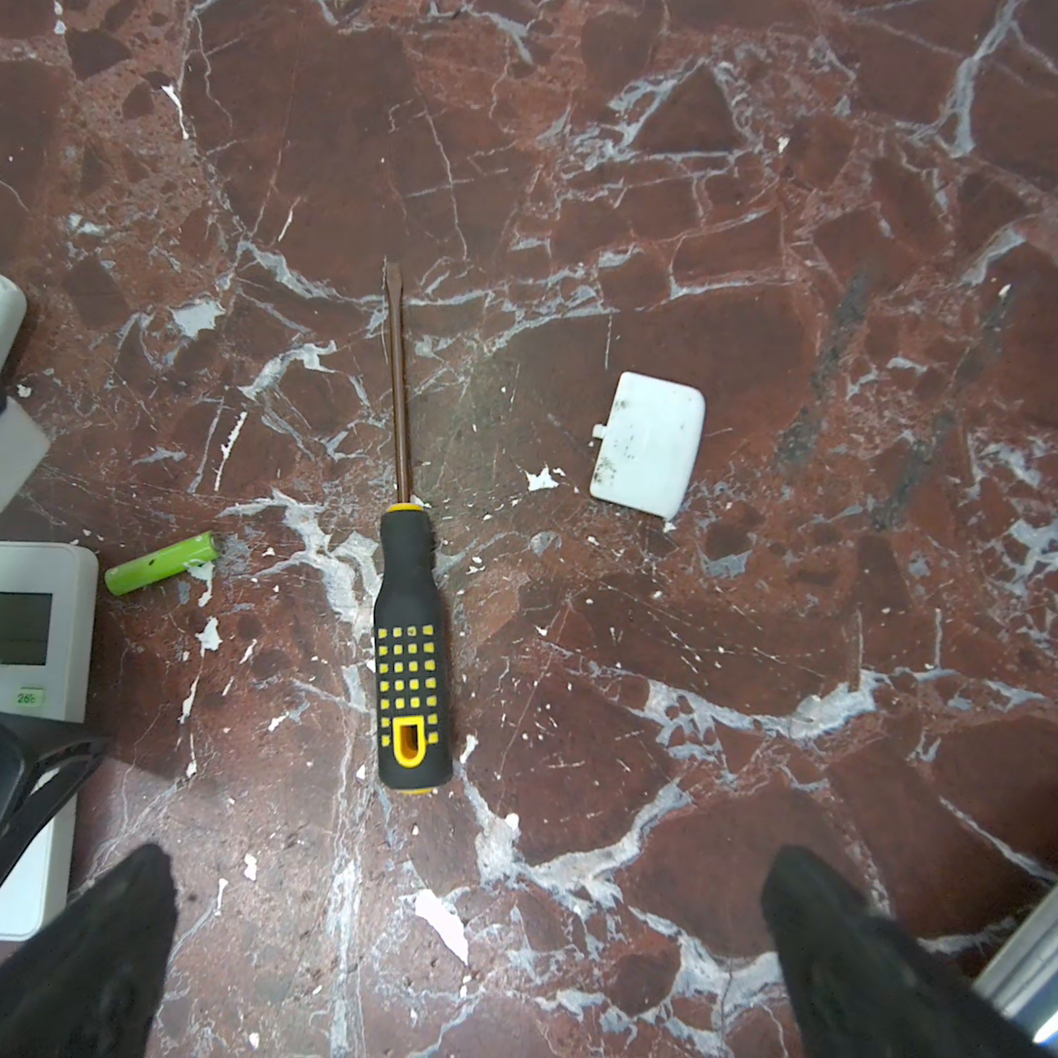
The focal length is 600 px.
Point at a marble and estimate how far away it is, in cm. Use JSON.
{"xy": [957, 229], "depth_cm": 24.0}
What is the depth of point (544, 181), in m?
0.251
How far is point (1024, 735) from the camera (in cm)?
21.6
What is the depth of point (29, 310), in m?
0.255
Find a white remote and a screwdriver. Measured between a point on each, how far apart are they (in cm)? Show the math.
White remote: pixel (11, 611), depth ≈ 22.2 cm
Screwdriver: pixel (411, 648), depth ≈ 20.5 cm
Offset in the image plane ≈ 15.0 cm
Depth offset = 22.2 - 20.5 = 1.7 cm
Total distance = √(offset in the image plane² + depth offset²) = √(15.0² + 1.7²) = 15.1 cm
